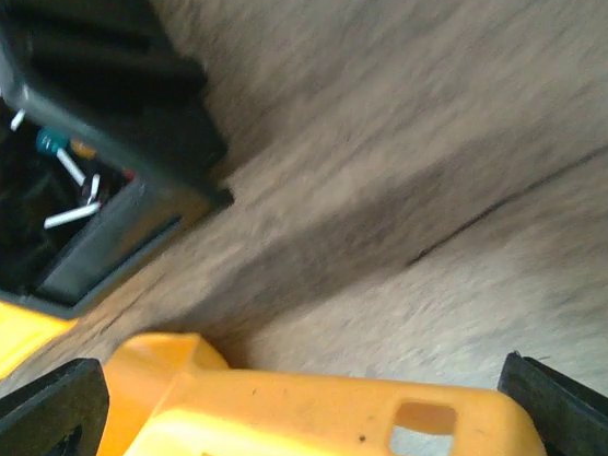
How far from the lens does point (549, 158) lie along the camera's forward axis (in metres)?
0.115

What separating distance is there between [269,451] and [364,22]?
12.5cm

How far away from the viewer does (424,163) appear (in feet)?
0.435

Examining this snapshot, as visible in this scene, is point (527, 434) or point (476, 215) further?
point (476, 215)

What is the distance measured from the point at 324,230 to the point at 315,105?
44mm

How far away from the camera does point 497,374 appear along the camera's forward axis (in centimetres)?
13.2

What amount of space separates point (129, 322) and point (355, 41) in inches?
7.17

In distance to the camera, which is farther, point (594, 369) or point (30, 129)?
point (30, 129)

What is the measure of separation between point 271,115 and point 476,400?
117 millimetres

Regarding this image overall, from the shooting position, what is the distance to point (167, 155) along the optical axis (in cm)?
13.2

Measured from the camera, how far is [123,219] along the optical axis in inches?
5.75

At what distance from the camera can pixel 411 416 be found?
0.085 meters

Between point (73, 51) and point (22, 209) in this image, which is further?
point (22, 209)

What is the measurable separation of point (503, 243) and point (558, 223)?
0.049 ft

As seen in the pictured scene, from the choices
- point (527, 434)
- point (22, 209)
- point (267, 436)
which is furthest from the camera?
point (22, 209)

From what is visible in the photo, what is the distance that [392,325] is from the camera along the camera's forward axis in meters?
0.148

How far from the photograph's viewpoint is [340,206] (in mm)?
150

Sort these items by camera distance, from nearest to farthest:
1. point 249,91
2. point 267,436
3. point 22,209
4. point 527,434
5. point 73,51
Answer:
point 527,434 < point 267,436 < point 73,51 < point 249,91 < point 22,209

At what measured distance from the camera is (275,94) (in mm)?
157

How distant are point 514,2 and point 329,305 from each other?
110 millimetres

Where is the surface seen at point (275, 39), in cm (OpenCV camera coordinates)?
(-1.0, -6.8, 15.3)

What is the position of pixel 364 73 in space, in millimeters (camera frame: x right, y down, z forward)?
(20, -50, 138)

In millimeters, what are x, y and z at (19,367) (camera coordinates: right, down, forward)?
(-214, 105, 312)
